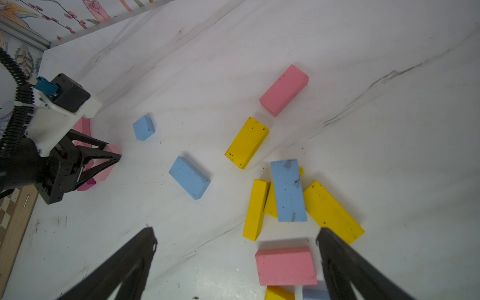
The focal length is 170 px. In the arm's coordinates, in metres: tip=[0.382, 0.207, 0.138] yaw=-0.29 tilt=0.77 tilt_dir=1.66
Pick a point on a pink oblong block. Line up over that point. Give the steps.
Pink oblong block: pixel (285, 264)
Where the gripper would land: (267, 213)
Error right in the picture ≈ 0.017 m
Error up in the picture ≈ -0.048 m
Picture right, in the arm's axes = (cos(yaw), sin(yaw)) = (cos(-0.29), sin(-0.29)) = (0.958, -0.286)
Picture up, in the arm's axes = (-sin(yaw), cos(yaw)) = (0.286, 0.958)
Move = error right × picture right + error up × picture up = 0.017 × (0.958, -0.286) + (-0.048) × (0.286, 0.958) = (0.003, -0.051) m
New position = tip + move = (0.382, 0.207) + (0.003, -0.051) = (0.385, 0.156) m
Length of the move = √(0.003² + (-0.051)²) = 0.051 m
Already lined up (within 0.02 m)? 0.051 ≥ 0.02, so no
